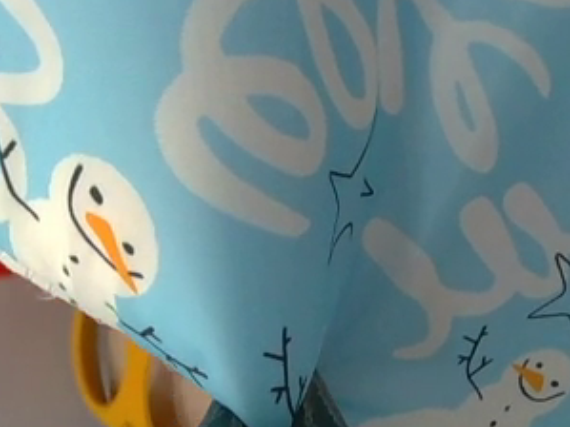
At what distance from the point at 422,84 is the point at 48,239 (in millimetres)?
75

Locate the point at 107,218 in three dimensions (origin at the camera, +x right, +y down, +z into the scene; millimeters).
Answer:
(-27, 1, 113)

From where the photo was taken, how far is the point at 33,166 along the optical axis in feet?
0.378

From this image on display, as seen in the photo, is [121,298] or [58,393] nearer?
[121,298]

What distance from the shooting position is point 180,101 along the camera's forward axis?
10.8 cm

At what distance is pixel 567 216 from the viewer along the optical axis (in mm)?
160

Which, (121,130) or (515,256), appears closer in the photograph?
(121,130)

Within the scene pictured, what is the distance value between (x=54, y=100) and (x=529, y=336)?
0.112 metres

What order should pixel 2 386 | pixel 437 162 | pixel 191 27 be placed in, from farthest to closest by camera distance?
pixel 2 386
pixel 437 162
pixel 191 27

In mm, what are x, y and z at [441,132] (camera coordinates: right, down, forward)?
(31, -16, 149)

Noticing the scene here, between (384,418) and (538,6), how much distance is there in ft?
0.298

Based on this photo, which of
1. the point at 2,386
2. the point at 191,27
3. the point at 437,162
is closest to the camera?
the point at 191,27

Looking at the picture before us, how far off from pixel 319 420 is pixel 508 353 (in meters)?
0.073

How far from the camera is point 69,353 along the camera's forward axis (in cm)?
89.5

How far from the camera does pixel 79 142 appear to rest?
0.112 meters

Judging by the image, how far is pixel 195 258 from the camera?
11.1cm

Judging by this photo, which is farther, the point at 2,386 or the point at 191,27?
the point at 2,386

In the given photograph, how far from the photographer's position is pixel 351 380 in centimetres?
15.8

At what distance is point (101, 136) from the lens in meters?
0.111

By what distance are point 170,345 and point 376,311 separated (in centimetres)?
5.4

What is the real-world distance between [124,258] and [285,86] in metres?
0.035

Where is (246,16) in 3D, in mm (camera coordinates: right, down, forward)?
(-5, -28, 110)

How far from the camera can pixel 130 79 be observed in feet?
0.356
